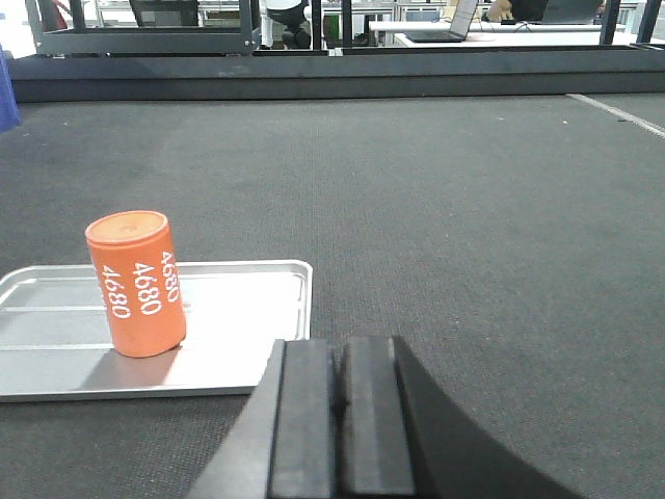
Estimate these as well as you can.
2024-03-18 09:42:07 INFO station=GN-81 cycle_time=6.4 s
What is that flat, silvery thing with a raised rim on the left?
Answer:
It is a shallow tray.
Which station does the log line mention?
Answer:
The log line mentions station GN-81.
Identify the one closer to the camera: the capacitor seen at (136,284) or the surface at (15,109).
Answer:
The capacitor seen at (136,284)
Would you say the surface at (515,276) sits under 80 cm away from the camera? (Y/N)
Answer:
Y
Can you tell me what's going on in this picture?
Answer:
An orange cylinder marked 4680 stands in a shallow silvery tray on a dark grey table, with a gripper's dark fingers at the bottom and laptops in the background.
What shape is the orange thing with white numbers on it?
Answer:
An upright cylinder
